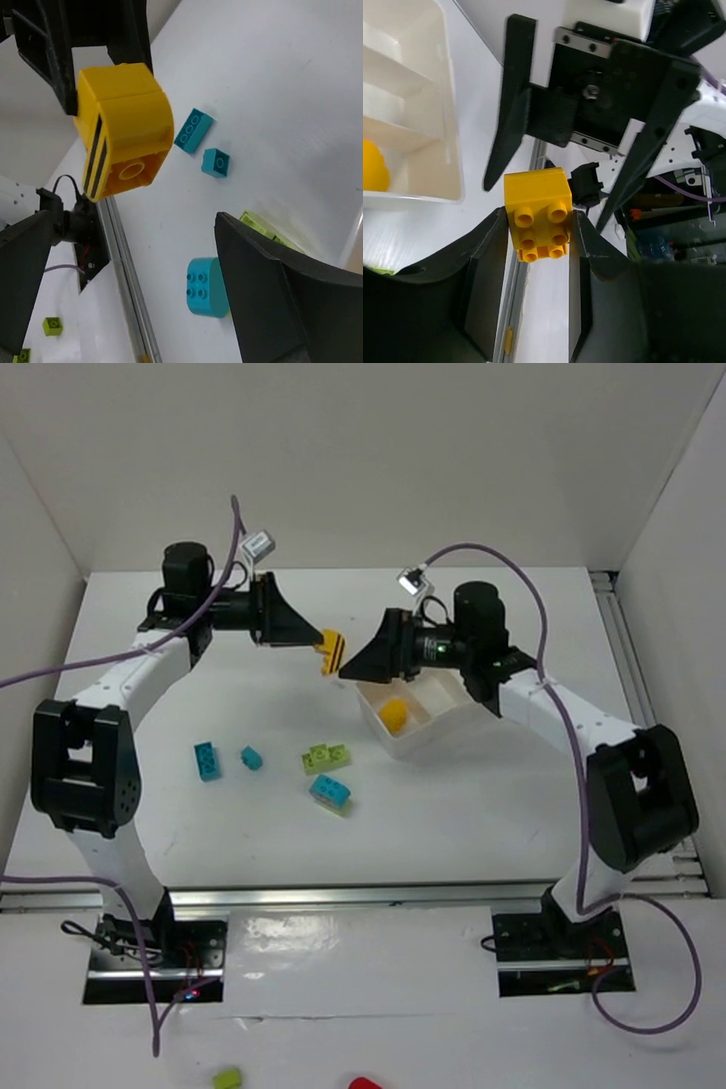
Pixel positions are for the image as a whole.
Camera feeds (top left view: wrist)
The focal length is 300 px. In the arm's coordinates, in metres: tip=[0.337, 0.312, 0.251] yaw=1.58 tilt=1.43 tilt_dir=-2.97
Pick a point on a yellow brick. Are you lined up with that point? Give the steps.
Yellow brick: pixel (123, 124)
Where the gripper would land if lowered straight down: (318, 275)
Offset right in the image ~ 0.033 m (measured parallel to the ground, though from here the point appears left of the landing spot)
Offset up in the image ~ 0.022 m
Image right, in the arm's axes = (cos(yaw), sin(yaw)) = (cos(1.58), sin(1.58)) = (-0.009, 1.000)
Image up, in the arm's axes = (-sin(yaw), cos(yaw)) = (-1.000, -0.009)
Move = offset right * image right + offset up * image up = 0.033 * (-0.009, 1.000) + 0.022 * (-1.000, -0.009) = (-0.022, 0.033) m
New position = tip + move = (0.337, 0.312) + (-0.022, 0.033) = (0.315, 0.345) m
Length of the move = sqrt((-0.022)**2 + 0.033**2) = 0.040 m
Lined up (within 0.02 m)? 0.040 >= 0.02, so no
